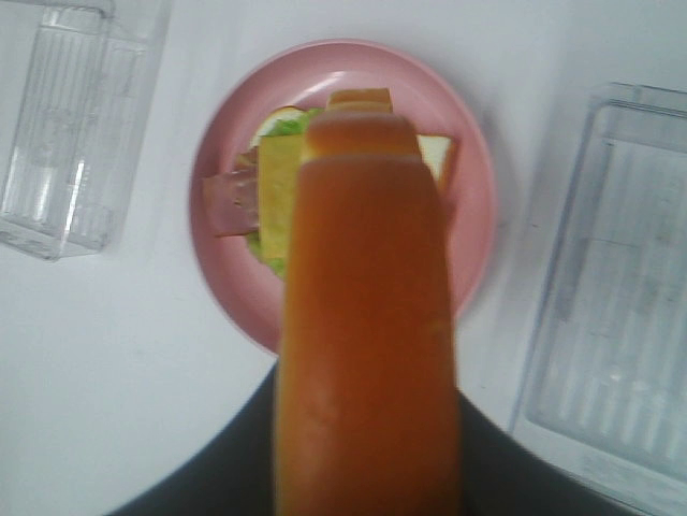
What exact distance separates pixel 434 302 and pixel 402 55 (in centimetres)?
28.2

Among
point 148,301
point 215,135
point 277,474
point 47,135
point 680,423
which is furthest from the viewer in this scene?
point 47,135

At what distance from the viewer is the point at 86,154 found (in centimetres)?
44.0

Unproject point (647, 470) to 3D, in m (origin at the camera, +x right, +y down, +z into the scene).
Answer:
(0.164, 0.125, 0.291)

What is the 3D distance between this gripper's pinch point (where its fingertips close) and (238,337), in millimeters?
272

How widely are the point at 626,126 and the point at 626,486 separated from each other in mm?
198

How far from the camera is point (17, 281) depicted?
1.525 ft

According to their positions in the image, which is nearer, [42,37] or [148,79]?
[148,79]

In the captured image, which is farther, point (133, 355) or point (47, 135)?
point (47, 135)

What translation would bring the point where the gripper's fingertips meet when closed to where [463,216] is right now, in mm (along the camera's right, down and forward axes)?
(71, -44, 199)

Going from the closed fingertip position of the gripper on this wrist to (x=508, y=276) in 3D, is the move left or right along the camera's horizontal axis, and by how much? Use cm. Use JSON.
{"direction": "right", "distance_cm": 9.8}

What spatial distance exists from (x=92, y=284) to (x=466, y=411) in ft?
1.35

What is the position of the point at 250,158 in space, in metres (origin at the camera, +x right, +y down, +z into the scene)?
(-0.060, -0.051, 0.345)

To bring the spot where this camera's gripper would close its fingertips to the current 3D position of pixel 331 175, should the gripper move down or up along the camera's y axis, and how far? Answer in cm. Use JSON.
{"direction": "up", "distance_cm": 3.9}

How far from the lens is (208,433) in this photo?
0.38 metres

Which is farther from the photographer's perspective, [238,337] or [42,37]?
[42,37]

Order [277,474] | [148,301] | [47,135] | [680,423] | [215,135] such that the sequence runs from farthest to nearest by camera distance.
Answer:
1. [47,135]
2. [148,301]
3. [215,135]
4. [680,423]
5. [277,474]

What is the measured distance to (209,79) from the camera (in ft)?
1.32

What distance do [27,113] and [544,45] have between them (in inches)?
16.43

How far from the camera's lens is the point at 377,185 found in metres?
0.07

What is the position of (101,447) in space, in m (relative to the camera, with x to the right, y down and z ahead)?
(-0.189, 0.164, 0.423)

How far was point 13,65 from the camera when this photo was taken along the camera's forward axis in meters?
0.47

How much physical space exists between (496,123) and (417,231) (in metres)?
0.29

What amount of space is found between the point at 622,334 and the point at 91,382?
381 mm

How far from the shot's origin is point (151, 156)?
0.42 m

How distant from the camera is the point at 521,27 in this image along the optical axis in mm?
327

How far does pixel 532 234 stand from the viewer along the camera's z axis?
32.0 cm
